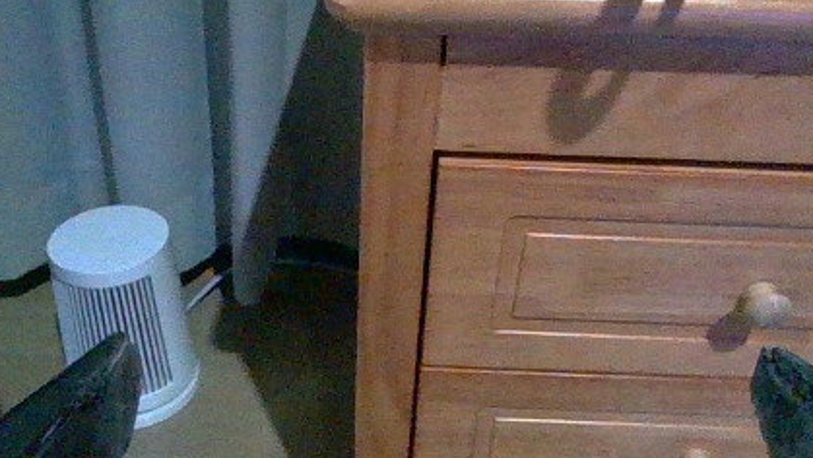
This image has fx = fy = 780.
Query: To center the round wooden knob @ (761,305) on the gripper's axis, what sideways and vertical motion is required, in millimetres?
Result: 207 millimetres to the right and 194 millimetres down
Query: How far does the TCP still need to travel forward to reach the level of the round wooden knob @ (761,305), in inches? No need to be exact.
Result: 11 inches
